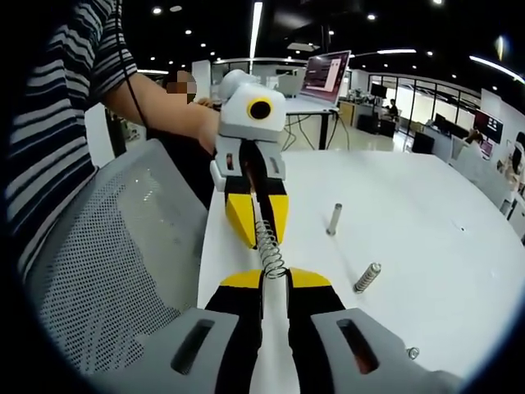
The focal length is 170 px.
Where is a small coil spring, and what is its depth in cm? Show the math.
Location: (268, 248)
Opposite edges: (258, 252), (278, 246)
Apparent size = sqrt((278 - 258)^2 + (252 - 246)^2) = 21 px
True size: about 1.6 cm
Depth = focal length * true size / apparent size = 170 * 1.6 / 21 = 13.0 cm
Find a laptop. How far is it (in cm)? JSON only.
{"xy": [317, 96], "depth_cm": 63.6}
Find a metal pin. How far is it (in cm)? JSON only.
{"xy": [330, 230], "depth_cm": 26.4}
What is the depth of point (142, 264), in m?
0.154
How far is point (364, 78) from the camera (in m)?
4.376
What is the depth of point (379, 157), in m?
0.578
